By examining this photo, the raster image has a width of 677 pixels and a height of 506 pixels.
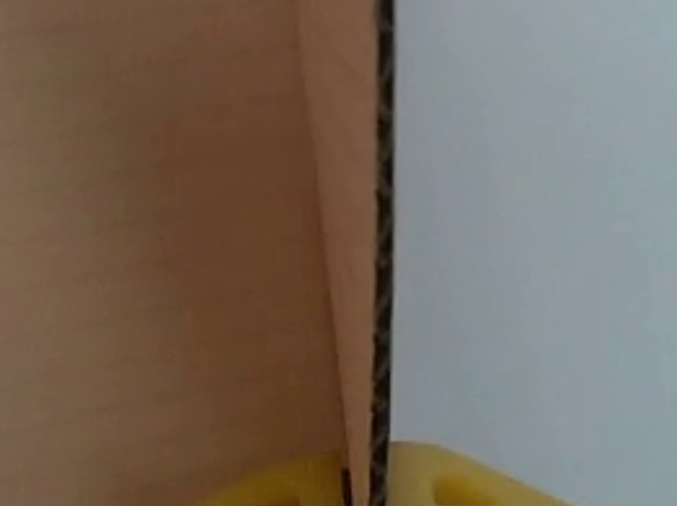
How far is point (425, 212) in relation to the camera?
0.567ft

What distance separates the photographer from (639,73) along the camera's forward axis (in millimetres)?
210

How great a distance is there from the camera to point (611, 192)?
0.204 metres

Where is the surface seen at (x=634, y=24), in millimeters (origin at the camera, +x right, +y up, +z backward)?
(63, 49, -210)

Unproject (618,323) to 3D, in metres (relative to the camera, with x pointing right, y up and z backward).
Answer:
(0.056, -0.014, -0.205)

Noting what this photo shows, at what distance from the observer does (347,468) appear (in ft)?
0.296

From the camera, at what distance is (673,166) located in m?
0.217

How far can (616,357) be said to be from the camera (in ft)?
0.669

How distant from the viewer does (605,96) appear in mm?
203

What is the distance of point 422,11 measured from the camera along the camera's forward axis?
0.171 metres

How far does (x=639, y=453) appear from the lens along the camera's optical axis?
20.8 centimetres

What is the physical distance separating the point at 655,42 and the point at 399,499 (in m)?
0.161

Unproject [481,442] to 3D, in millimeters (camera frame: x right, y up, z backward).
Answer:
(25, -33, -181)
